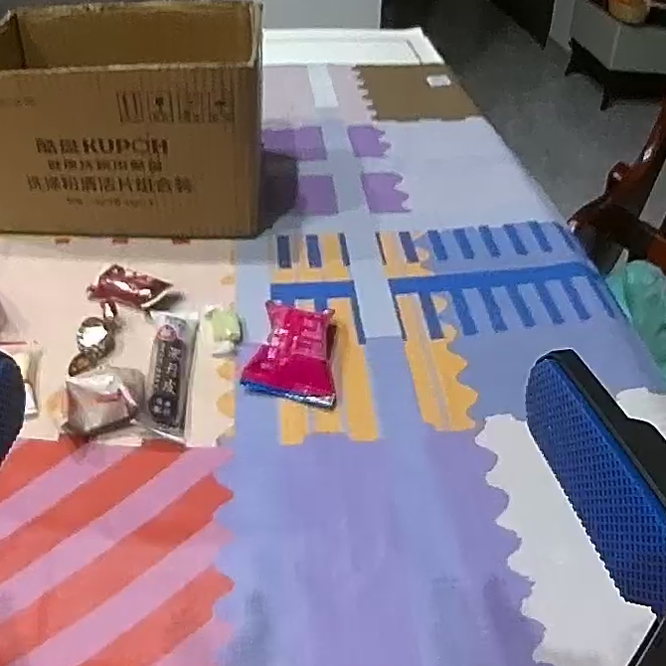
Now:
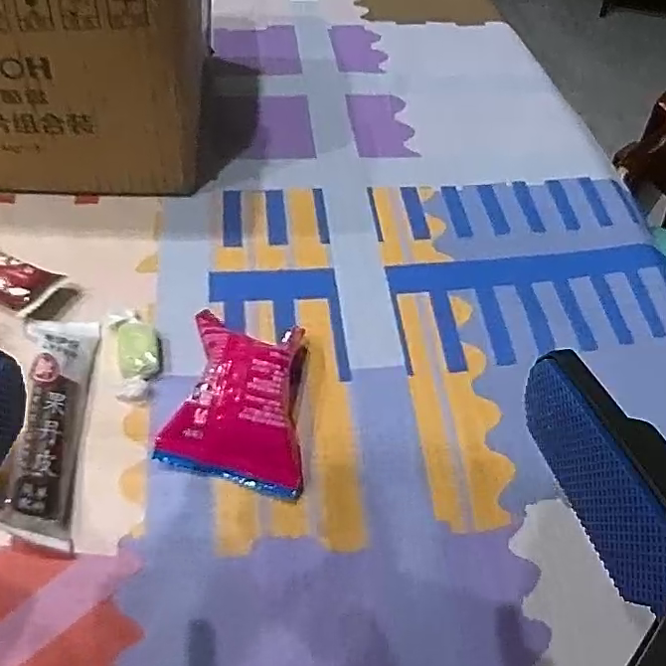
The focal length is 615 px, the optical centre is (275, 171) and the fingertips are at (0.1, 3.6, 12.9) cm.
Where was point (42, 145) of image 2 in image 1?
[154, 200]
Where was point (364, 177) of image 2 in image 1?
[373, 226]
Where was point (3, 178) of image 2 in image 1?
[120, 226]
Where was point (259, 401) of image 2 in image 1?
[308, 344]
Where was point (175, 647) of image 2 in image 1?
[254, 503]
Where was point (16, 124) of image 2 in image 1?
[137, 185]
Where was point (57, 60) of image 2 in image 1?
[172, 142]
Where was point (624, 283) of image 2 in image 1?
[559, 286]
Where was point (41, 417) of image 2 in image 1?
[166, 361]
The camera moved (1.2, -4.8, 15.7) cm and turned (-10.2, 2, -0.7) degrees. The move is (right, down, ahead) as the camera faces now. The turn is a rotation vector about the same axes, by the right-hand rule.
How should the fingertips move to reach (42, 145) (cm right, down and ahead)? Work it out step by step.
Same point in image 1: (154, 200)
Lens distortion: too large to triangulate
Depth ~ 30.4 cm
Right of the camera ~ -12.2 cm
Down from the camera ~ -1.3 cm
From the fingertips = (right, down, depth) - fingertips = (-12.2, -1.3, 30.4) - (0.1, 3.6, 12.9) = (-12.3, -4.9, 17.5) cm
Between the fingers? no
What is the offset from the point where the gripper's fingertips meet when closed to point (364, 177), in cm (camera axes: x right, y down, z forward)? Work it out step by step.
Same point in image 1: (373, 226)
Lens distortion: small
With the camera's turn undone = (373, 226) rotated by (10.2, -2, 0.7) degrees = (351, 117)
Disparity in y = 117 - 177 = -60 px
Pixels from centre = 117 - 171 = -54 px
Depth = (focal length * move down - pixels from centre * move ahead) / disparity = (615 * (-4.8) - (-54) * 15.7) / (-60) = (-2952 - (-847.8)) / (-60) = -2104.2 / (-60) = 35.1 cm
Right of the camera = (x - centre x) * depth / focal length = (364 - 275) * 35.1 / 615 = 5.1 cm
Down from the camera = (y - centre y) * depth / focal length = (177 - 171) * 35.1 / 615 = 0.3 cm
From the fingertips = (right, down, depth) - fingertips = (5.1, 0.3, 35.1) - (0.1, 3.6, 12.9) = (5.0, -3.3, 22.2) cm
Between the fingers? no
